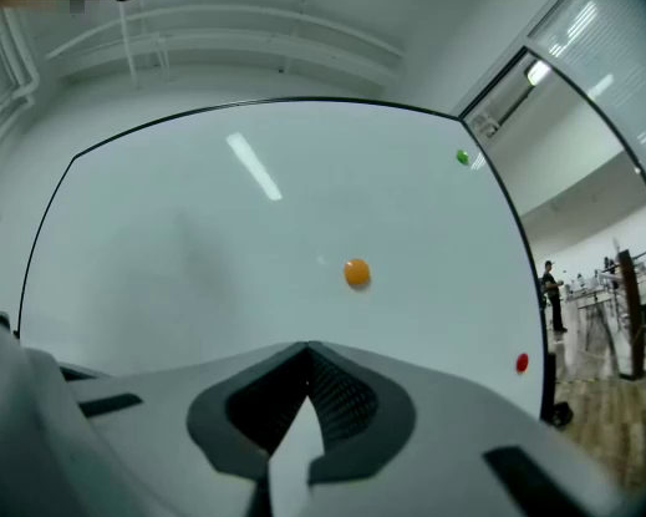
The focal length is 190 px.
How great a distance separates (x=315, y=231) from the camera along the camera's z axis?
23.9 centimetres

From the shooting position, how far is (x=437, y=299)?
22.7 centimetres

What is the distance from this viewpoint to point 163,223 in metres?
0.221

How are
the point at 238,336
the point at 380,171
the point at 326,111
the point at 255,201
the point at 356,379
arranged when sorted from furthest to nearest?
the point at 326,111 → the point at 380,171 → the point at 255,201 → the point at 238,336 → the point at 356,379

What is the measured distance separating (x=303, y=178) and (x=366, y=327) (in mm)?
219

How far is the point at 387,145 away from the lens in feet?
0.998

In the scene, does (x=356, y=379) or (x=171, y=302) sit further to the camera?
(x=171, y=302)

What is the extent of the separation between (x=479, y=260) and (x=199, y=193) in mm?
444

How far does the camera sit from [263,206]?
0.796ft

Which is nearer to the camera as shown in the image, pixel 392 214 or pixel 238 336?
pixel 238 336

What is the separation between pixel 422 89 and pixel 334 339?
6.224ft

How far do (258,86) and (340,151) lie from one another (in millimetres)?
1652

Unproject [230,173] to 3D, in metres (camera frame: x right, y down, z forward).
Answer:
(-0.143, -0.131, 0.255)

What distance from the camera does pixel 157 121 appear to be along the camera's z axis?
29.1 centimetres

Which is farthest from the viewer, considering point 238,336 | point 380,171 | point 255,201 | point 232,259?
point 380,171

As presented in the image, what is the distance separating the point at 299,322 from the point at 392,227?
0.174 m

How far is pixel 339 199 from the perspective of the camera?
0.841ft

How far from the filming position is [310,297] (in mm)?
214

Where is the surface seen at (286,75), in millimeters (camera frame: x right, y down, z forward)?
(-329, -1795, 1346)

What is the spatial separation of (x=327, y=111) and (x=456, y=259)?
14.32 inches

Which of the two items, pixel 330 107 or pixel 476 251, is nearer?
pixel 476 251

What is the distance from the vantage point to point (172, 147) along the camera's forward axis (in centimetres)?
26.6

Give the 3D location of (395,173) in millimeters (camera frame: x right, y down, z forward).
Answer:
(121, -138, 283)
